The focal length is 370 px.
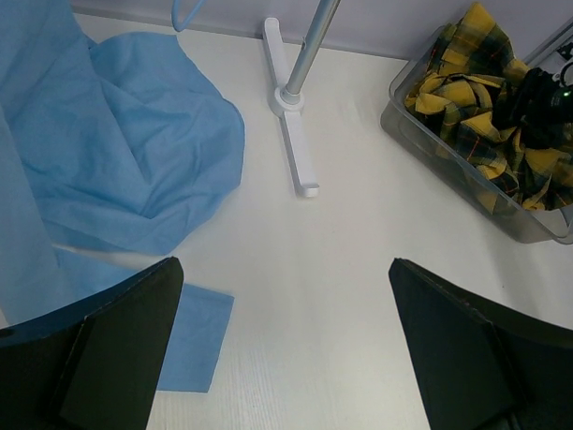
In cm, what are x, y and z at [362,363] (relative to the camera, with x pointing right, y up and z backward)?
(10.7, -20.9, -50.5)

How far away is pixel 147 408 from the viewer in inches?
4.51

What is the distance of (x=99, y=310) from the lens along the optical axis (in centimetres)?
9.0

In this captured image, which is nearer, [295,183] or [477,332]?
[477,332]

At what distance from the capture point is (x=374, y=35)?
2.508ft

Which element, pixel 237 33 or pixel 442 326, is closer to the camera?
pixel 442 326

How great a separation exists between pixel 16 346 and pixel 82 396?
0.03m

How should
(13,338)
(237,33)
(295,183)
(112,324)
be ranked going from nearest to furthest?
(13,338) < (112,324) < (295,183) < (237,33)

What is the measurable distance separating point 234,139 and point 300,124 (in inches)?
4.87

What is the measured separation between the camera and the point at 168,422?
16.14 inches

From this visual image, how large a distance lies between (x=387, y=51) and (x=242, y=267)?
0.61 meters

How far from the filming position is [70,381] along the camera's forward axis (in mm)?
75

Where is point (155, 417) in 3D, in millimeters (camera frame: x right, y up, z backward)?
(-148, -229, -408)

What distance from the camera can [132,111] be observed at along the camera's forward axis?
19.94 inches

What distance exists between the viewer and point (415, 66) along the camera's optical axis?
26.38 inches

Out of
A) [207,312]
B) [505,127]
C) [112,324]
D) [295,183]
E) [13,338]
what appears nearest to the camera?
[13,338]

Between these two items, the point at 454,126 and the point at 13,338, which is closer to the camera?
the point at 13,338

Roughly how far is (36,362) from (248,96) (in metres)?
0.62

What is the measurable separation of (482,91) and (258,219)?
0.48 meters

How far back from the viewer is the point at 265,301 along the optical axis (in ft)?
1.64

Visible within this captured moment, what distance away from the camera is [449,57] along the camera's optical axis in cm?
74.1

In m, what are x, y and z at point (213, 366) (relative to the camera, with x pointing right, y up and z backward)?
(-0.090, -0.186, -0.443)

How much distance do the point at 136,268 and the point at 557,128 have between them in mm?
690
